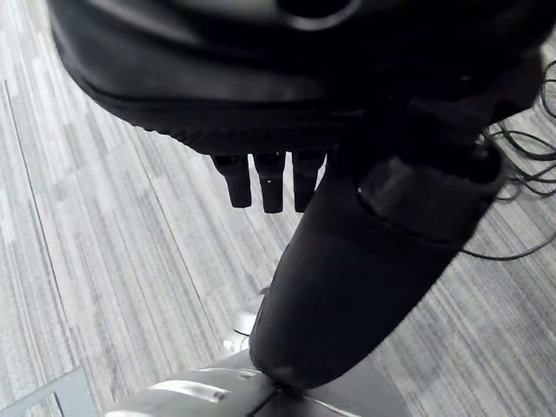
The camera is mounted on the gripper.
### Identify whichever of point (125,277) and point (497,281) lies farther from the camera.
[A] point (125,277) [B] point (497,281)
[A] point (125,277)

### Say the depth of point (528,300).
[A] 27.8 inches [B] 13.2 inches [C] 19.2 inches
[C] 19.2 inches

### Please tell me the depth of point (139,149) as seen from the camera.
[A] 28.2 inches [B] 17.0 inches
[A] 28.2 inches

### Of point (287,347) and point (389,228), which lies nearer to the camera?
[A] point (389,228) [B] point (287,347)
[A] point (389,228)

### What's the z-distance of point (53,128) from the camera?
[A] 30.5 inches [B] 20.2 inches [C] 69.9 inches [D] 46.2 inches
[A] 30.5 inches

